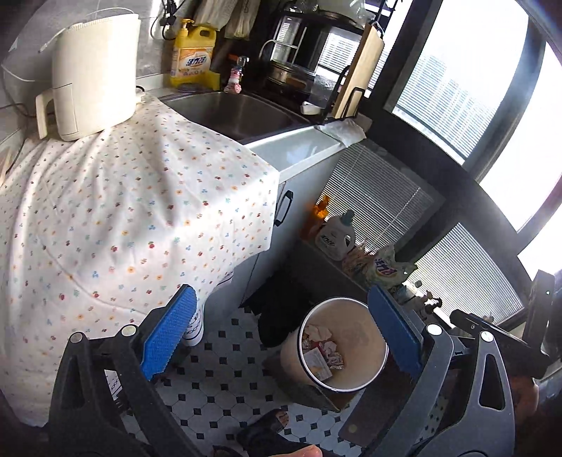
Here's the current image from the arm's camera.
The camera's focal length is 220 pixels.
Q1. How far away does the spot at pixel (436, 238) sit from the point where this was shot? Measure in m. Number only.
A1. 0.725

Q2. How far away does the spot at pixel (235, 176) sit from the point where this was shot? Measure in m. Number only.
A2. 0.321

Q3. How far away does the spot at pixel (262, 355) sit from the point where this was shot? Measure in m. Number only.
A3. 0.966

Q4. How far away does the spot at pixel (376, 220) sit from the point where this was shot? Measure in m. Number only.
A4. 0.889

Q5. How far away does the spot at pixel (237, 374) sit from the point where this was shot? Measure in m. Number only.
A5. 0.869

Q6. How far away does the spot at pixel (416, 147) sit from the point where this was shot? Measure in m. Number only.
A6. 0.627

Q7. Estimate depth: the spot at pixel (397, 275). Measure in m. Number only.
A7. 0.816

